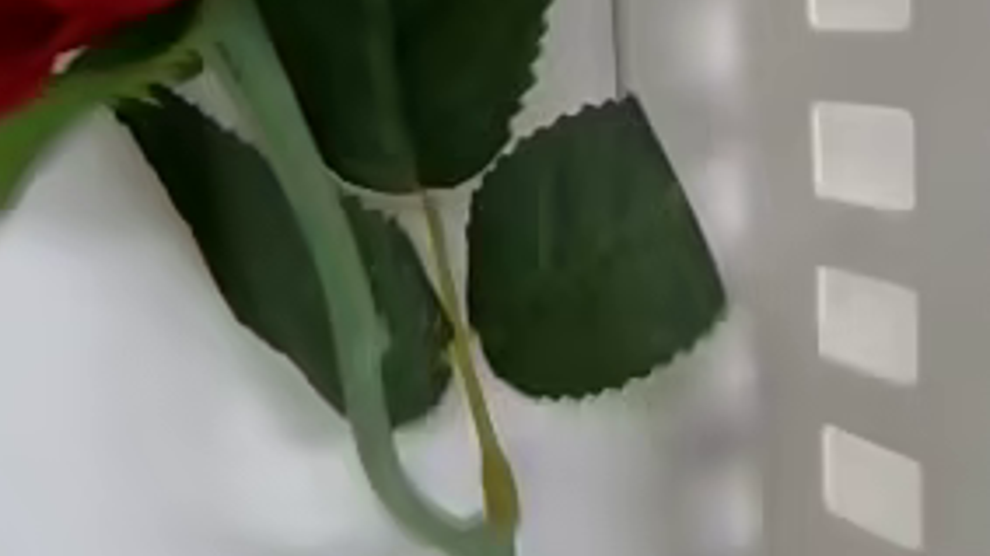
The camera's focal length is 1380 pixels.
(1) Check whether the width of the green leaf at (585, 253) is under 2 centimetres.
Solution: No
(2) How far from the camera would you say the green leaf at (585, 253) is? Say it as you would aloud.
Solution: Twenty centimetres
